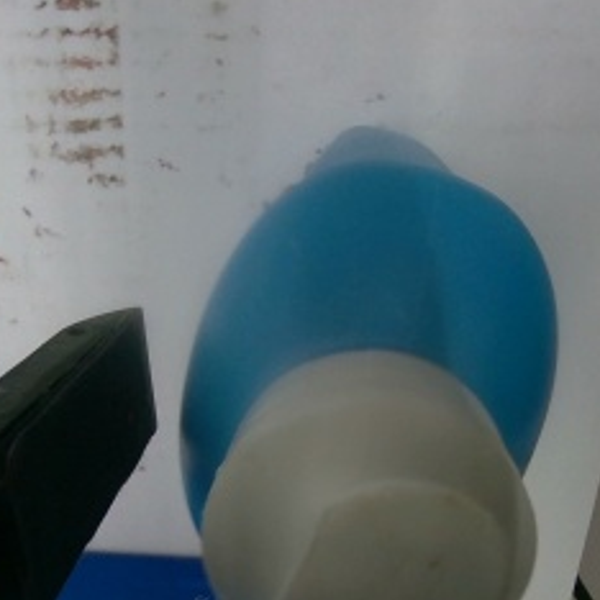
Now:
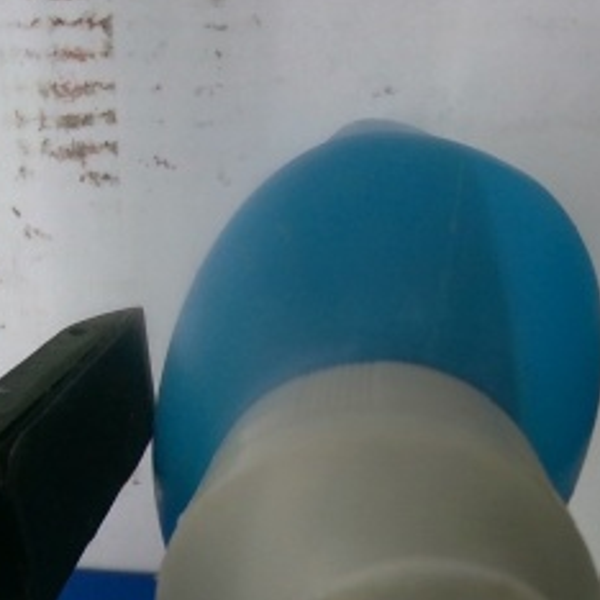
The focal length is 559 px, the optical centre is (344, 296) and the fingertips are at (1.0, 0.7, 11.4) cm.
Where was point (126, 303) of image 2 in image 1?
[128, 303]
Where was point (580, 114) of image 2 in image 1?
[561, 118]
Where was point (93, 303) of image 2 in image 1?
[100, 300]
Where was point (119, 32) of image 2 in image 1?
[125, 41]
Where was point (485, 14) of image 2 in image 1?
[471, 23]
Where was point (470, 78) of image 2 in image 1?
[457, 84]
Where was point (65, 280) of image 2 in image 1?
[75, 278]
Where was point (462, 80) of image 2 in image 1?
[450, 87]
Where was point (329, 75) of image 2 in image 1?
[324, 82]
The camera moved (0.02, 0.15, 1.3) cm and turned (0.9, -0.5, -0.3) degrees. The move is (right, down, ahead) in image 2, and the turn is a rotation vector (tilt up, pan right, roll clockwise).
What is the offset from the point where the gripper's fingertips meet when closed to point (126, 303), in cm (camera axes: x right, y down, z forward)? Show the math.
In image 1: (128, 303)
Lens distortion: small
With the camera's turn undone = (128, 303) rotated by (-0.9, 0.5, 0.3) degrees = (133, 311)
Shift in y = 311 − 303 = 8 px, too small to triangulate
Estimated depth ≈ 23.3 cm
Right of the camera = (x − centre x) × depth / focal length = (126 − 344) × 23.3 / 559 = -9.1 cm
Down from the camera = (y − centre y) × depth / focal length = (303 − 296) × 23.3 / 559 = 0.3 cm
Offset = (right, down, depth) − fingertips = (-9.1, 0.3, 23.3) − (1.0, 0.7, 11.4) = (-10.1, -0.4, 11.9) cm
Between the fingers? no
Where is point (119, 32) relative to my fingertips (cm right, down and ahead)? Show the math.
In image 1: (125, 41)
Lens distortion: small
With the camera's turn undone = (125, 41) rotated by (-0.9, 0.5, 0.3) degrees = (133, 51)
Shift in y = 51 − 32 = 19 px
Pixels from centre = 51 − 296 = -245 px
Depth = (focal length × move down − pixels from centre × move ahead) / shift = (559 × 0.15 − (-245) × 1.3) / 19 = (83.85 − (-318.5)) / 19 = 402.35 / 19 = 21.2 cm
Right of the camera = (x − centre x) × depth / focal length = (119 − 344) × 21.2 / 559 = -8.5 cm
Down from the camera = (y − centre y) × depth / focal length = (32 − 296) × 21.2 / 559 = -10.0 cm
Offset = (right, down, depth) − fingertips = (-8.5, -10.0, 21.2) − (1.0, 0.7, 11.4) = (-9.5, -10.7, 9.8) cm
Between the fingers? no
